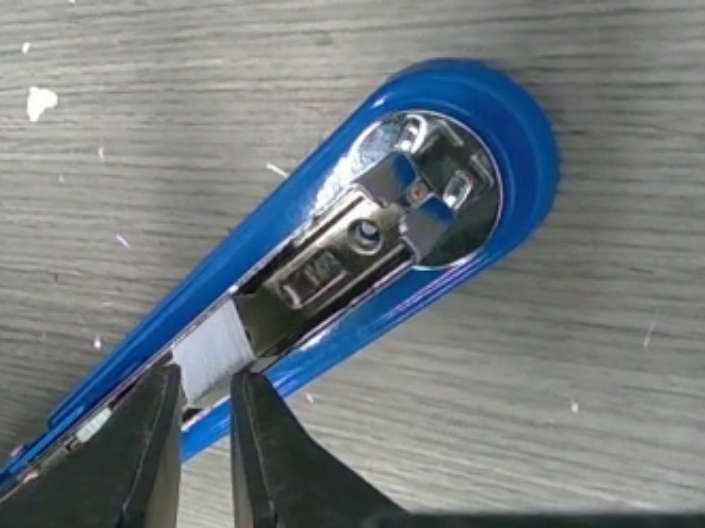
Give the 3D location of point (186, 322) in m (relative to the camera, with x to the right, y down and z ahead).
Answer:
(-0.037, 0.013, 0.182)

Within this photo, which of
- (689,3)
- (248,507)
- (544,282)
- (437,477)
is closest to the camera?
(248,507)

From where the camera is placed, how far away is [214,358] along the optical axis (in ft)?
0.524

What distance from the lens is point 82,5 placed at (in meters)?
0.173

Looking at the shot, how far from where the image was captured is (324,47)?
0.156 metres

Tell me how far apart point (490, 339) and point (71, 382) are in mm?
118

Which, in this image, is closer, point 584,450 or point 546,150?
point 546,150

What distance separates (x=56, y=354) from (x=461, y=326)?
0.375 ft

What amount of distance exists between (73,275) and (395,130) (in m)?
0.101

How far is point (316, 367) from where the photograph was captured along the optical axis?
0.569ft

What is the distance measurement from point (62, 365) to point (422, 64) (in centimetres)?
13.1

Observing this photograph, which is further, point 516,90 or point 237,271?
point 237,271

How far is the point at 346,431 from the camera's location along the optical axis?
0.189 metres

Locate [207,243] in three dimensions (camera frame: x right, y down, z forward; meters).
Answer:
(-0.032, -0.005, 0.184)

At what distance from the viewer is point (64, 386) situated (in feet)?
0.732

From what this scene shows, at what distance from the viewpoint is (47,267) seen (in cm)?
20.8

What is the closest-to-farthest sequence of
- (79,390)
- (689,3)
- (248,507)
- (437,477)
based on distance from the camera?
(248,507) → (689,3) → (437,477) → (79,390)

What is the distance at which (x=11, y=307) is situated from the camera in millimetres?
219

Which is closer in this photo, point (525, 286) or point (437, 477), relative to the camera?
point (525, 286)

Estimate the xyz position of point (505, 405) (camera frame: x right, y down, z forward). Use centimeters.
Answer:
(2.9, 2.8, 17.0)

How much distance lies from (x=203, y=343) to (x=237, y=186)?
3.5 cm

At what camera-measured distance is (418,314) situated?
170 mm
